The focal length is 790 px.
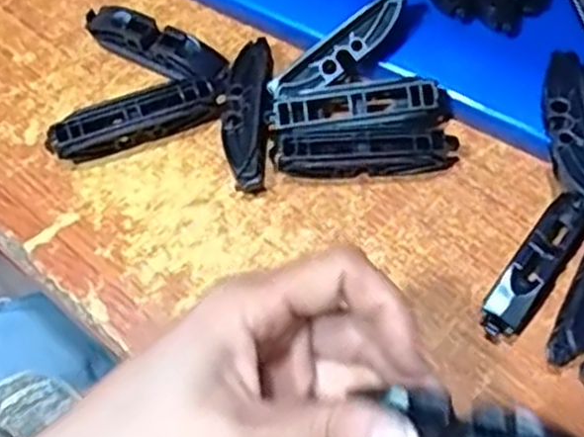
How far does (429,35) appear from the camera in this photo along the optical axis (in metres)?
0.382

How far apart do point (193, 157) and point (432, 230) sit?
0.381 ft

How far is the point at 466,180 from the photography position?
36.1 cm

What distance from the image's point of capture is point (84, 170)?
0.372 meters

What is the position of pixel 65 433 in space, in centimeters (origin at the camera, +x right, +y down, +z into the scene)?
(-6.5, 6.2, 23.4)

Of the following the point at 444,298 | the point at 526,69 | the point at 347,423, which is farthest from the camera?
the point at 526,69

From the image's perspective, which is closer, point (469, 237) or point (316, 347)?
point (316, 347)

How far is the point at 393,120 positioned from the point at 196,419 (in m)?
0.182

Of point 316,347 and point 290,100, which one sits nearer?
point 316,347

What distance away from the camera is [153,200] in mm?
363

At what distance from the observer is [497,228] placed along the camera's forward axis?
0.349 m

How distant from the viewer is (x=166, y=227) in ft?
1.167

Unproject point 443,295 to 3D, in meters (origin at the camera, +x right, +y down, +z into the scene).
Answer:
(0.065, 0.033, 0.336)

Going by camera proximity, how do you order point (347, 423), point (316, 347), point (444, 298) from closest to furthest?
1. point (347, 423)
2. point (316, 347)
3. point (444, 298)

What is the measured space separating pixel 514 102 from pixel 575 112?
0.145ft

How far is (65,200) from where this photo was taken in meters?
0.364

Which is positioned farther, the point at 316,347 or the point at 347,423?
the point at 316,347

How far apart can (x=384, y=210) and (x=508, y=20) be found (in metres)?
0.107

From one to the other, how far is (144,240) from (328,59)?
11.7 centimetres

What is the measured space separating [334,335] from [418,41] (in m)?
0.181

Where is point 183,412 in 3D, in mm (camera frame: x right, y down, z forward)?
(-30, 54, 225)

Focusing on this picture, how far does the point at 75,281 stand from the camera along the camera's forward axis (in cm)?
34.6

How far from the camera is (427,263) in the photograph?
1.124 ft
